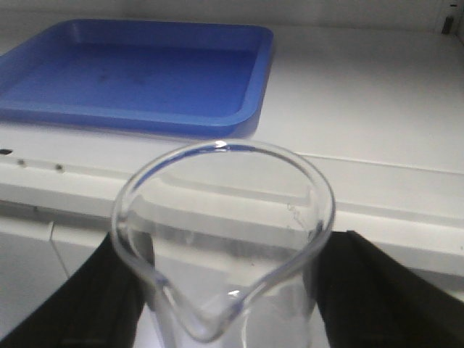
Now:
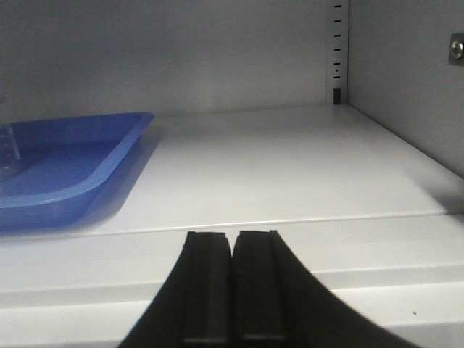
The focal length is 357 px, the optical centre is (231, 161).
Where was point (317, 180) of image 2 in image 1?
[414, 124]
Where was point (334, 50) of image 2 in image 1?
out of view
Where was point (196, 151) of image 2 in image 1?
[307, 75]
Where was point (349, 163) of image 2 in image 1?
[445, 112]
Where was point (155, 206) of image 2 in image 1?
[282, 127]
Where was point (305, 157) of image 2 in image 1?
[406, 98]
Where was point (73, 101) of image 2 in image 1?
out of view
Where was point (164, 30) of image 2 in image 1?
out of view
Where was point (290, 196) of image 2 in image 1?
[390, 137]
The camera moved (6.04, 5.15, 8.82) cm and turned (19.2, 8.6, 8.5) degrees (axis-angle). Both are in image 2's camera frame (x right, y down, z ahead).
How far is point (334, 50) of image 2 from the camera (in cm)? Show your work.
Same point in image 1: out of view, so can't triangulate
Estimated depth ≈ 54.2 cm
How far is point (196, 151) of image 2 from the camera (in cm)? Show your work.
Same point in image 1: (307, 75)
Lens distortion: small
With the camera's turn undone = (307, 75) rotated by (-19.2, -8.6, -8.5) degrees = (247, 191)
Shift in x = 247 − 196 = 51 px
Pixels from centre = 247 − 231 = 16 px
Depth = (focal length × move right − pixels from centre × move ahead) / shift = (357 × 6.04 − 16 × 8.82) / 51 = (2156.28 − 141.12) / 51 = 2015.16 / 51 = 39.5 cm
